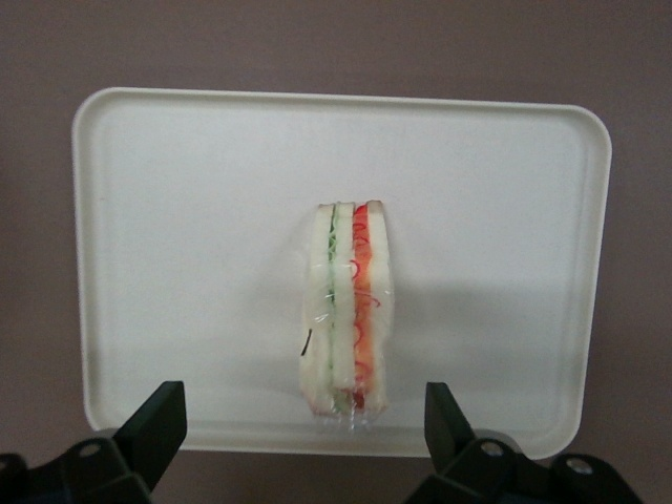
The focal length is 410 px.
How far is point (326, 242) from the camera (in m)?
0.260
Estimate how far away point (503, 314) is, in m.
0.304
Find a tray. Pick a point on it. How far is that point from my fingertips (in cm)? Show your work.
Where the fingertips would meet: at (308, 388), depth ≈ 16.3 cm
Tray: at (169, 210), depth ≈ 29.5 cm
Ahead = object depth − fingertip depth = 29.5 − 16.3 = 13.2 cm
Right of the fingertips ≈ -11.1 cm
Down from the fingertips ≈ -8.6 cm
Straight-line distance = √(ahead² + right² + down²) = √(13.2² + (-11.1)² + (-8.6)²) = 19.3 cm
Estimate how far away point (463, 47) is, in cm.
28.2
